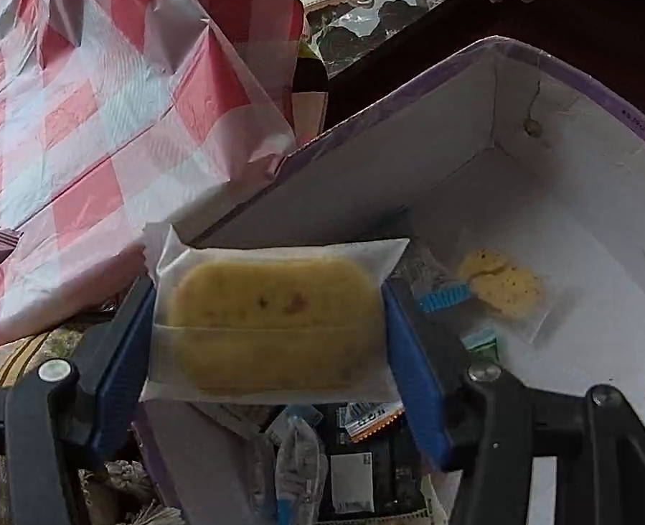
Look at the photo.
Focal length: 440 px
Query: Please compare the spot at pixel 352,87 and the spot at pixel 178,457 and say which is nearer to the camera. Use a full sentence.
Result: Comparing how far the spot at pixel 352,87 and the spot at pixel 178,457 are from the camera, the nearer is the spot at pixel 178,457.
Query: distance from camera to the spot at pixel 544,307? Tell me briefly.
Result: The spot at pixel 544,307 sits 28.3 centimeters from the camera.
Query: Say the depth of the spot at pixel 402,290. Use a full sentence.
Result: The spot at pixel 402,290 appears at a camera distance of 11.4 centimeters.
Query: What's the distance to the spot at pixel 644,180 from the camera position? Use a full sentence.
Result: The range from the camera to the spot at pixel 644,180 is 21.6 centimeters.
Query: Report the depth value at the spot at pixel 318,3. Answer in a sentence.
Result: The camera's distance to the spot at pixel 318,3 comes out to 95.0 centimeters.
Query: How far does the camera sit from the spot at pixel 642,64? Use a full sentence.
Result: The spot at pixel 642,64 appears at a camera distance of 86.5 centimeters.
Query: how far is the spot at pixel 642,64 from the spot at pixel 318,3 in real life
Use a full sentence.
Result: A string stretched from the spot at pixel 318,3 to the spot at pixel 642,64 would measure 89.8 centimeters.
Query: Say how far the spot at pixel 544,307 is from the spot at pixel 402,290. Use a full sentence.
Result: distance from the spot at pixel 544,307 to the spot at pixel 402,290 is roughly 21.8 centimeters
